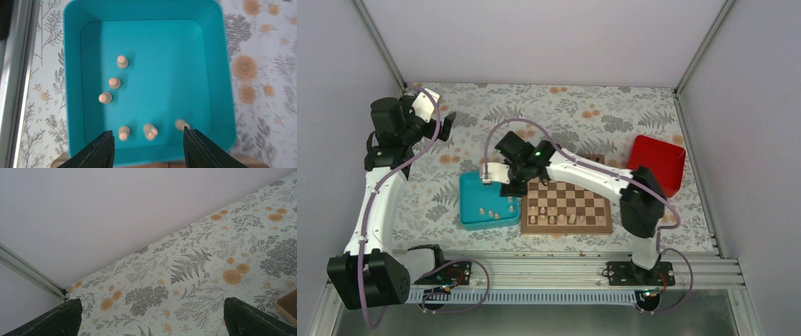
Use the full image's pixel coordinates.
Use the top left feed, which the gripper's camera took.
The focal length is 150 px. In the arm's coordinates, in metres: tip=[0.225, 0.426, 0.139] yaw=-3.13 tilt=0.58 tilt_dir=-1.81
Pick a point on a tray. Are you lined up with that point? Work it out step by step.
Tray: pixel (147, 10)
Going straight down, the gripper lands at: (140, 119)
Gap right in the picture ≈ 0.008 m
Gap up in the picture ≈ 0.143 m
Picture right, in the arm's axes = (cos(yaw), sin(yaw)) = (cos(-3.13), sin(-3.13)) = (-1.000, -0.012)
Picture up, in the arm's axes = (-sin(yaw), cos(yaw)) = (0.012, -1.000)
Move = gap right * picture right + gap up * picture up = 0.008 * (-1.000, -0.012) + 0.143 * (0.012, -1.000) = (-0.006, -0.143) m
New position = tip + move = (0.225, 0.426) + (-0.006, -0.143) = (0.219, 0.283) m
Length of the move = sqrt((-0.006)^2 + (-0.143)^2) = 0.143 m
Lined up (within 0.02 m)? 0.143 >= 0.02, so no
